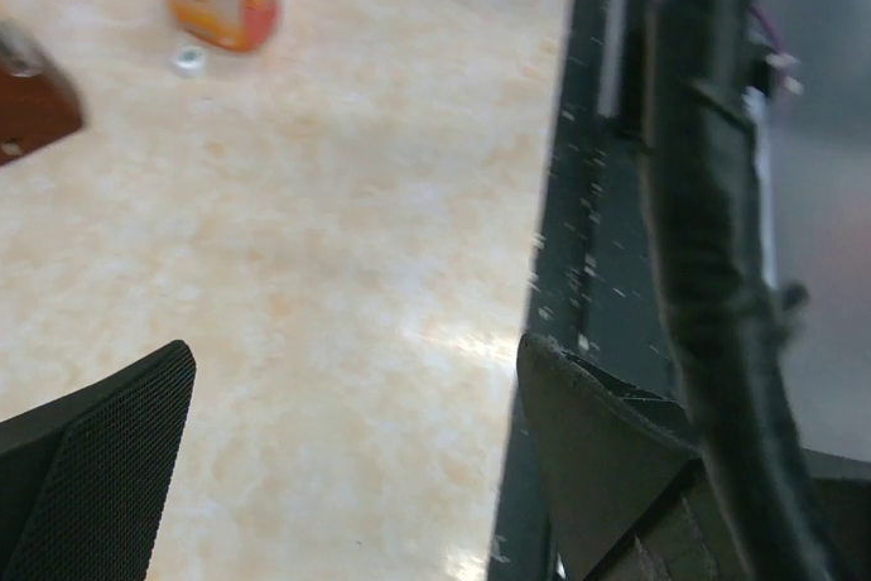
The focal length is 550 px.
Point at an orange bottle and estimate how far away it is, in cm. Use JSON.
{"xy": [222, 5], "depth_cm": 46.8}
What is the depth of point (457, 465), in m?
0.351
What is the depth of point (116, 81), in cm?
50.8
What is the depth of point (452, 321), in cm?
39.2
